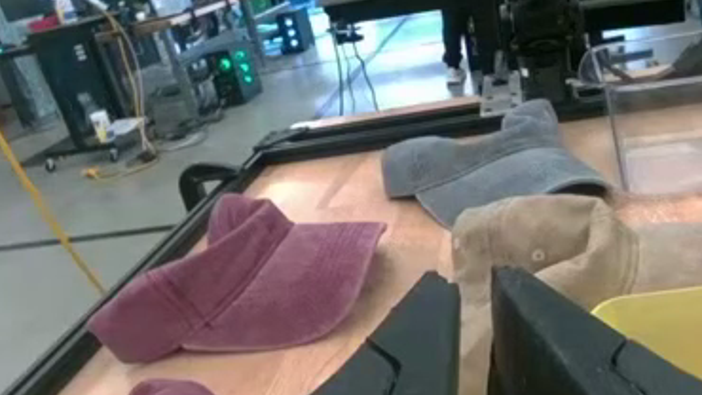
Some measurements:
Approaching the maroon hat seen at (260, 293) to sweep it apart from the grey-blue hat seen at (517, 162): come at it from the left or right, in camera terms? Right
Turn the picture a full 360 degrees. Is the tan hat seen at (560, 236) now to the right or left of the maroon hat seen at (260, 293)? Right
Taking the top-left corner as the origin, which would have the maximum y pixel coordinate, the tan hat seen at (560, 236) or the grey-blue hat seen at (517, 162)? The tan hat
Using the usual image convention with the origin at the top-left corner, which has a smaller row index: the tan hat seen at (560, 236) or the grey-blue hat seen at (517, 162)? The grey-blue hat
